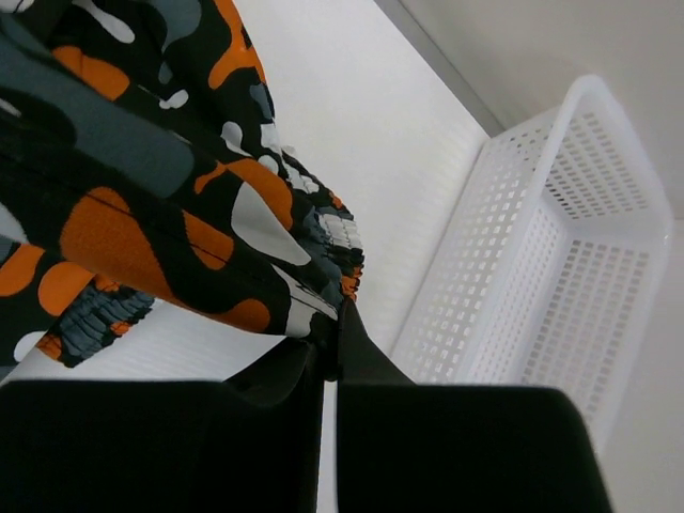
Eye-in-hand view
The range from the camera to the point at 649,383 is 41.6 cm.
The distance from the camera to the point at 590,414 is 42.2 cm.
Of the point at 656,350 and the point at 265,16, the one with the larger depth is the point at 656,350.
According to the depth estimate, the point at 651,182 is 40.7 cm from the camera.
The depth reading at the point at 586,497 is 2.9 cm.
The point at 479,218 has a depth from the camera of 35.5 cm.
